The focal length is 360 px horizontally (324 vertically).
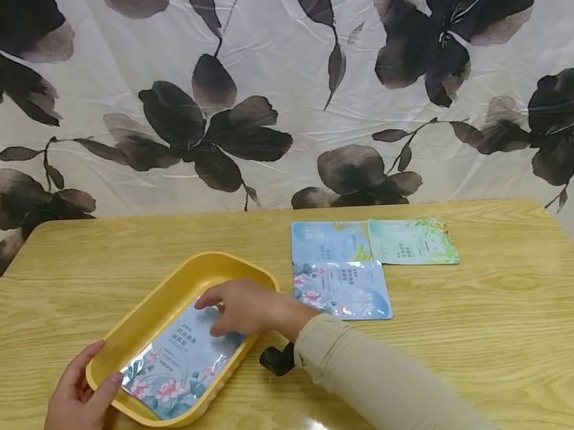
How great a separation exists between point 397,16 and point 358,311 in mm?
473

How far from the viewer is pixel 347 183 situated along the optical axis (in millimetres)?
688

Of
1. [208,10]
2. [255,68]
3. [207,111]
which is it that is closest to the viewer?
[208,10]

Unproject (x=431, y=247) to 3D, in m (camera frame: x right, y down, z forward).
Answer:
(0.257, 0.064, 0.638)

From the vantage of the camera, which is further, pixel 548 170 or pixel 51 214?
pixel 51 214

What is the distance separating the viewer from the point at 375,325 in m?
0.540

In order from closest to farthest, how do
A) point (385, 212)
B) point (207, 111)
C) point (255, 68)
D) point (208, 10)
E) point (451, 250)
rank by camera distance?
point (208, 10) → point (255, 68) → point (207, 111) → point (451, 250) → point (385, 212)

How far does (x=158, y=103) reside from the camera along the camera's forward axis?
1.830 feet

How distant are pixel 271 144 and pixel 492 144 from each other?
39.5cm

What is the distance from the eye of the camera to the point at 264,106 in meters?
0.562

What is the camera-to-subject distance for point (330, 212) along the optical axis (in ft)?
2.356

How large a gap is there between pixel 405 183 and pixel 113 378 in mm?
572

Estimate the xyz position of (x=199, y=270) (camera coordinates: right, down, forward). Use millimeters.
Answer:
(-146, 104, 621)

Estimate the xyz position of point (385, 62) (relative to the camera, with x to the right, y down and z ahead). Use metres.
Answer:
(0.146, -0.251, 0.524)

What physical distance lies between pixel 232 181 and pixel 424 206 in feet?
1.272

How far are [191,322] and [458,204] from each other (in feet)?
1.835

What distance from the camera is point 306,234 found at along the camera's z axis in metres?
0.665

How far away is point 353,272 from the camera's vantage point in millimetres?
605

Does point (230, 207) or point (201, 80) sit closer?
point (201, 80)

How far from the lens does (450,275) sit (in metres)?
0.599

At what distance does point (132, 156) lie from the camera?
0.629 metres

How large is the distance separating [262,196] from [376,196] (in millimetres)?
223

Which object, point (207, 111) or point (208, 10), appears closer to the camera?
point (208, 10)
